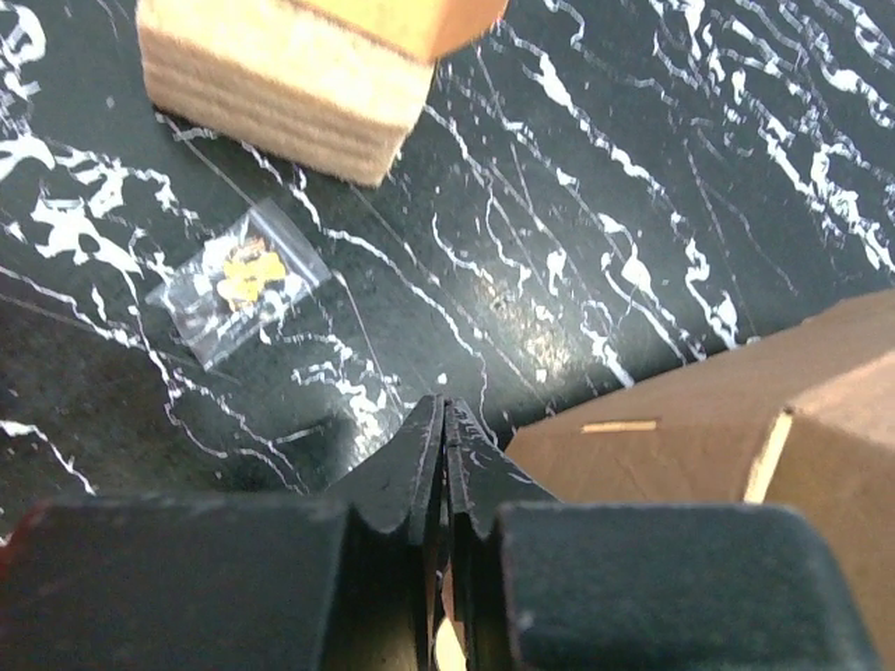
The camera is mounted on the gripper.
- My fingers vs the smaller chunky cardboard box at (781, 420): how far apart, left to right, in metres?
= right by 0.07
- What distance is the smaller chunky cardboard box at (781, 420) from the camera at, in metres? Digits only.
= 0.10
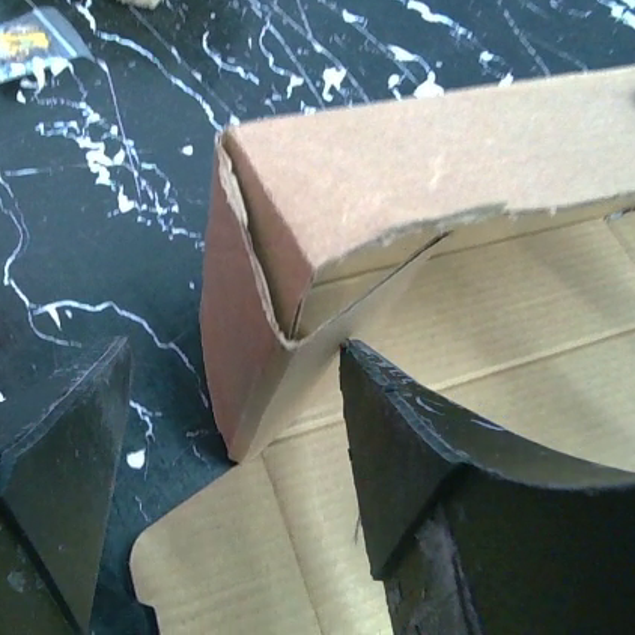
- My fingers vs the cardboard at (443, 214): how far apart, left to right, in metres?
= right by 0.04
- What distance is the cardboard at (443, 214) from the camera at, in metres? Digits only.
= 0.12
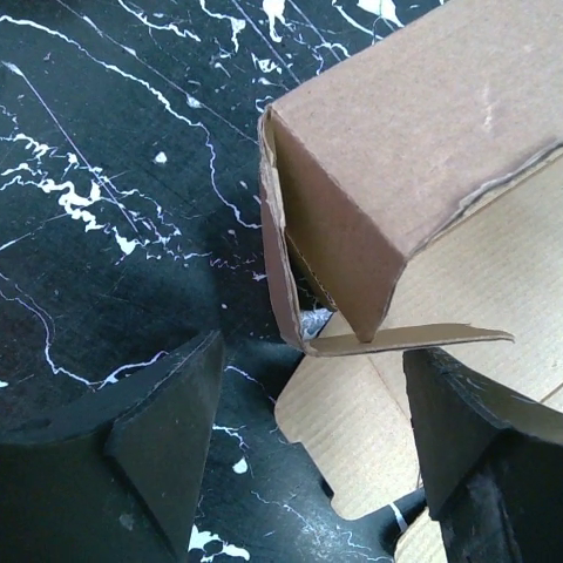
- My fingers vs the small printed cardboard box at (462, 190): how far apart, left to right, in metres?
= right by 0.03
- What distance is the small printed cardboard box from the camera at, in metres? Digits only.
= 0.09
